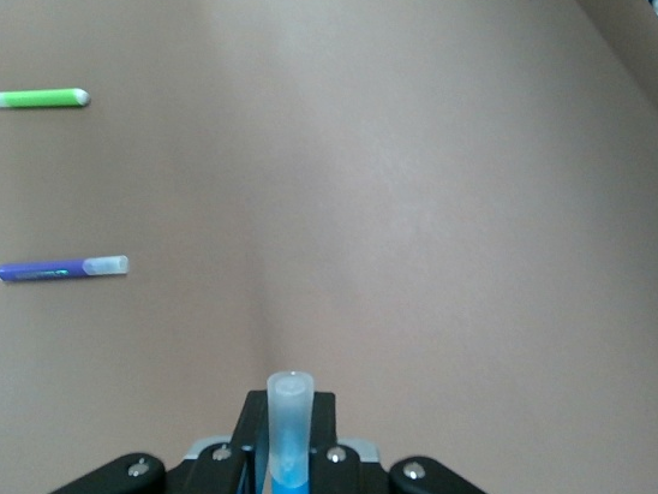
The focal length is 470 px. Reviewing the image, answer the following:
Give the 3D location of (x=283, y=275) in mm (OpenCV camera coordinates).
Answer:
(-36, 23, 370)

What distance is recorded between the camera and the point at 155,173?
0.427m

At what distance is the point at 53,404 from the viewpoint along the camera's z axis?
0.375 m

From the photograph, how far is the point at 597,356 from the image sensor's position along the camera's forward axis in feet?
1.007

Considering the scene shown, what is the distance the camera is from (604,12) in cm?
38.5

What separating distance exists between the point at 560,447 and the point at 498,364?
6.2 cm

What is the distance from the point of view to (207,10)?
1.568ft

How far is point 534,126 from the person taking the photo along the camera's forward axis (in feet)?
1.201

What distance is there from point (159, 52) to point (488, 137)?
0.336 meters

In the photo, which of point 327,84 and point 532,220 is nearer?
point 532,220

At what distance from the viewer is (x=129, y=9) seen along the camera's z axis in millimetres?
502

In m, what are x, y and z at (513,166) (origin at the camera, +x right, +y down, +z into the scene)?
(0.142, -0.062, 0.360)

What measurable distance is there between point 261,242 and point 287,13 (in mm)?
235

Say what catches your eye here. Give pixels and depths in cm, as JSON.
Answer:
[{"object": "blue marker", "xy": [288, 445], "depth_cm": 14.7}]

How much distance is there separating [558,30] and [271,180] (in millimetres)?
271

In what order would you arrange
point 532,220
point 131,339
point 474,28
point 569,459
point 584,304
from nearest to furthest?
1. point 569,459
2. point 584,304
3. point 532,220
4. point 131,339
5. point 474,28

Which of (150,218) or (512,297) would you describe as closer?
(512,297)

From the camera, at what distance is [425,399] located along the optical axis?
1.049 ft
